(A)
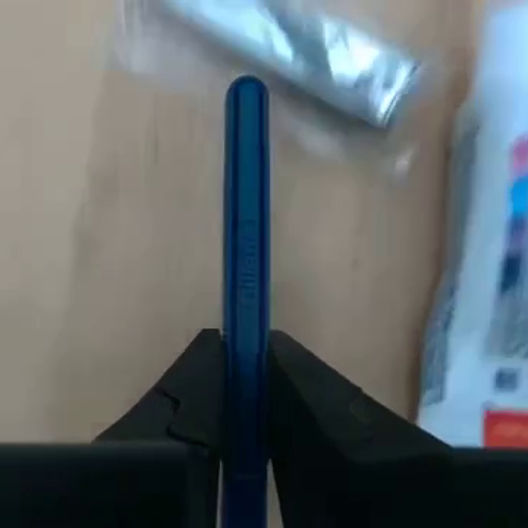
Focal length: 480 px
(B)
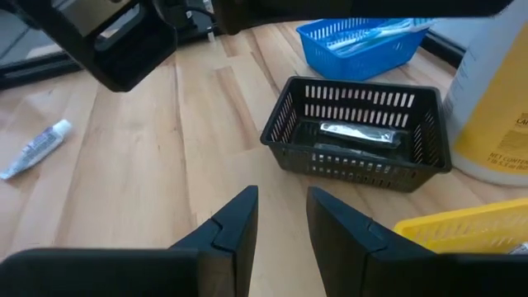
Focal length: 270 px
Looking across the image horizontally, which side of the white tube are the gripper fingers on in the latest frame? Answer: Right.
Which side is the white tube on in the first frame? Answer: Right.
